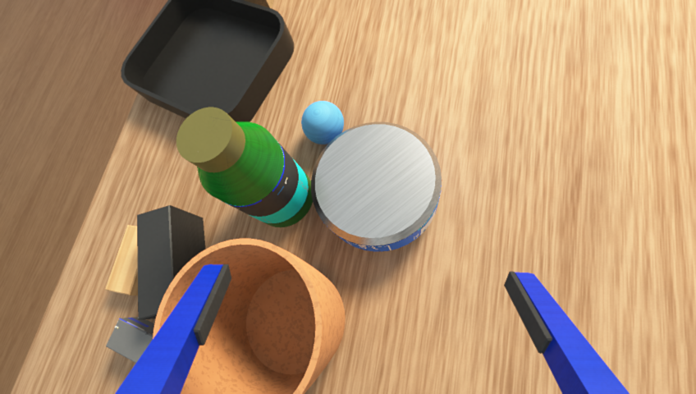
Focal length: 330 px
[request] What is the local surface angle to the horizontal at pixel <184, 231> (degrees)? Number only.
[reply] 90
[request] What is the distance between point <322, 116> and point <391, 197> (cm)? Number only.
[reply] 8.0
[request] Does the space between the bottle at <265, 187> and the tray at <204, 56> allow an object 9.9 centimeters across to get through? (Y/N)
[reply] N
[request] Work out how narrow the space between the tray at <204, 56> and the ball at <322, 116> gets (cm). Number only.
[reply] 5.3
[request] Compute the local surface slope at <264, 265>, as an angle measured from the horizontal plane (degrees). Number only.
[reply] 85
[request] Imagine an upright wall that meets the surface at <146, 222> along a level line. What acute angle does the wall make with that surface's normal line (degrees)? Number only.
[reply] 0
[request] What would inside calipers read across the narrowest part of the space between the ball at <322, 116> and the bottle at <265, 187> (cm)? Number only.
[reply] 2.1
